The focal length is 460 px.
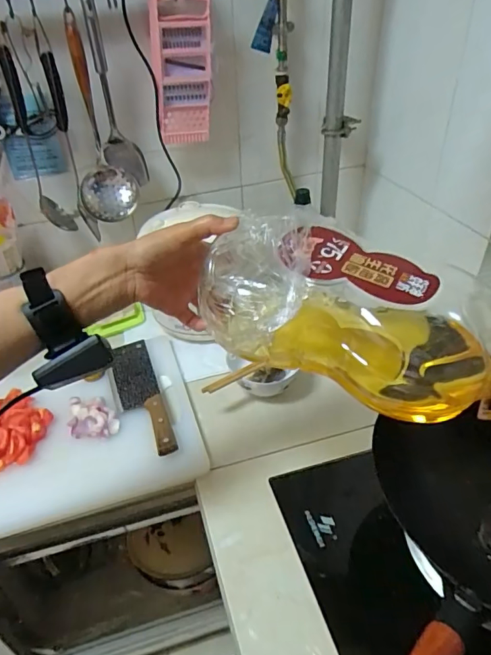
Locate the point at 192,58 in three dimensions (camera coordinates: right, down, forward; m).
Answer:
(-0.100, -0.501, 0.844)

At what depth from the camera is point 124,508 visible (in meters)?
0.67

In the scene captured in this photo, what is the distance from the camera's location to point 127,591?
123.9 centimetres

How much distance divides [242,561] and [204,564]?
1.941ft

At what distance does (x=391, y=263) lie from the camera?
40.4 centimetres

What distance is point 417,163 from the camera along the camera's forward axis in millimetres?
1090

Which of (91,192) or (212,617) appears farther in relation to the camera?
(212,617)

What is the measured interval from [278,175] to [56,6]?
1.739ft

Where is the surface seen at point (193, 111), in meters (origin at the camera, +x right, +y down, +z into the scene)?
(-0.105, -0.428, 0.899)

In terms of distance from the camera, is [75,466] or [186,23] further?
[186,23]

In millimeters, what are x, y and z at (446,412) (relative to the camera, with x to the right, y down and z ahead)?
(164, 69, 390)

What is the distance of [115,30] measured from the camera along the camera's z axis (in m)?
0.80

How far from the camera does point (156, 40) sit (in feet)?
2.67

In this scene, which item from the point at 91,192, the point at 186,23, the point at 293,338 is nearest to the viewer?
the point at 293,338

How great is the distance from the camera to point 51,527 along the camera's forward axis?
0.66m

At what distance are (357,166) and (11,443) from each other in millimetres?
954

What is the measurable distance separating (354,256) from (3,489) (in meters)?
0.62

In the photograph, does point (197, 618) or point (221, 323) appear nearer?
point (221, 323)

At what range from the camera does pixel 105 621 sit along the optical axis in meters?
1.18

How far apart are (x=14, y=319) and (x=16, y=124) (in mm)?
656

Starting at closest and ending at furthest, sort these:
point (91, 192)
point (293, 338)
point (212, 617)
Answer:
point (293, 338), point (91, 192), point (212, 617)

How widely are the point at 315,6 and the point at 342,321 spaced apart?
79.2cm

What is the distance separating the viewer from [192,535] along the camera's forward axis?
1.20 meters
